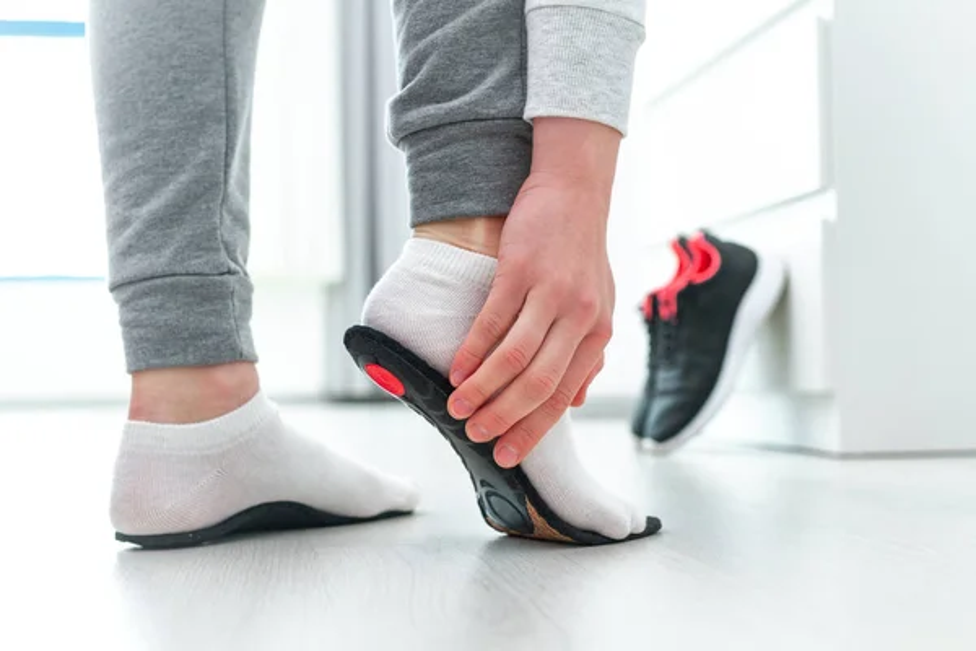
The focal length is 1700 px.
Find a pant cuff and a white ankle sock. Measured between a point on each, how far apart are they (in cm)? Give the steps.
Pant cuff: at (186, 321), depth ≈ 120.4 cm
White ankle sock: at (238, 474), depth ≈ 125.2 cm
Gap in the image plane ≈ 11.6 cm
Depth gap = 125.2 - 120.4 = 4.8 cm
Distance = √(gap in the image plane² + depth gap²) = √(11.6² + 4.8²) = 12.6 cm
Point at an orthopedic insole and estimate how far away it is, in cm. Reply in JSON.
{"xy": [479, 459], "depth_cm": 115.1}
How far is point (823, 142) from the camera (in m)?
1.896
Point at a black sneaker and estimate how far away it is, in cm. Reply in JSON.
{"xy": [701, 336], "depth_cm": 200.7}
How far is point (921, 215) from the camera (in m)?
1.898
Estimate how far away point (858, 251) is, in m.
1.888
